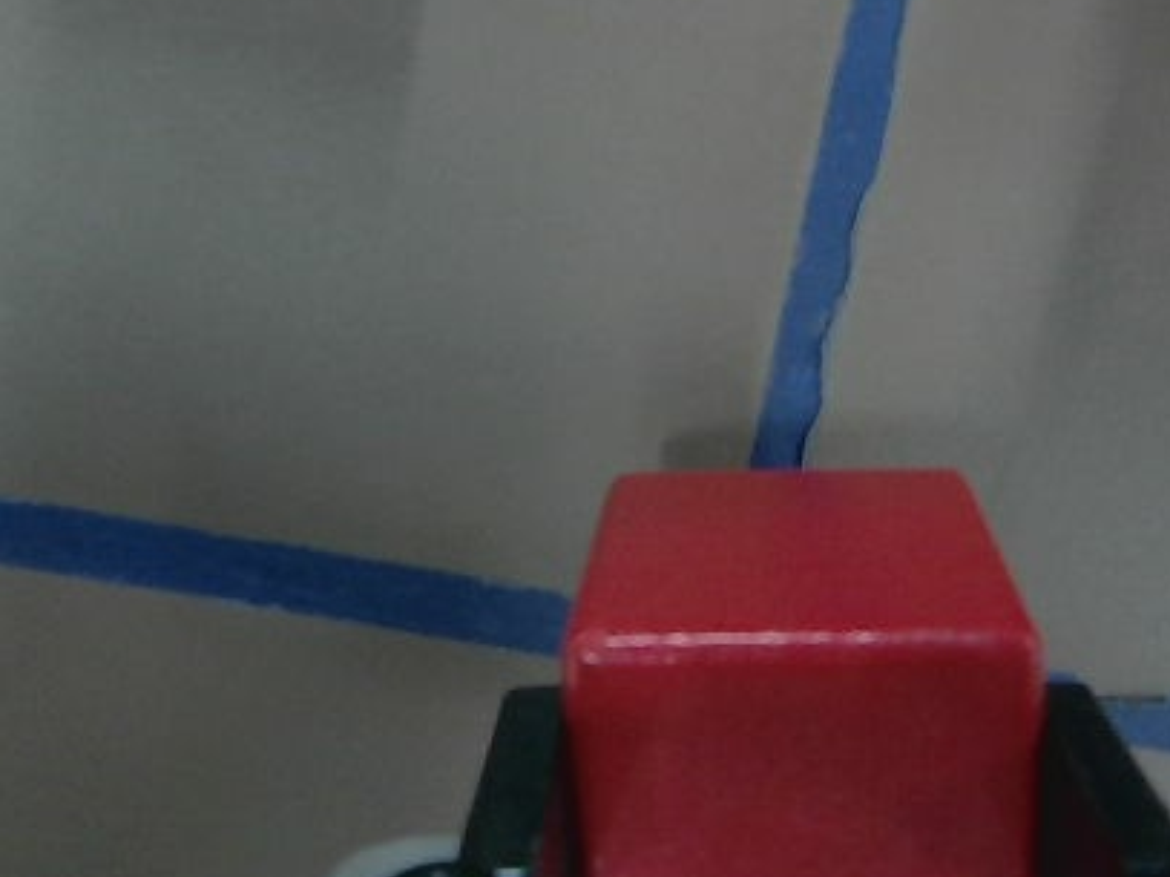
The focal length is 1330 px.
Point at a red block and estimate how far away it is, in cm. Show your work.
Pixel: (806, 680)
Endpoints: (570, 718), (1039, 718)
Size in pixels = 1039 − 570 = 469 px
Real size ≈ 4.8 cm
Distance from the camera = focal length × real size ÷ size in pixels = 1330 × 4.8 ÷ 469 = 13.6 cm
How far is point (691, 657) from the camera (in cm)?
13.4
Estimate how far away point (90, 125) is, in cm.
19.3
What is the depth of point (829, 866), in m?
0.138
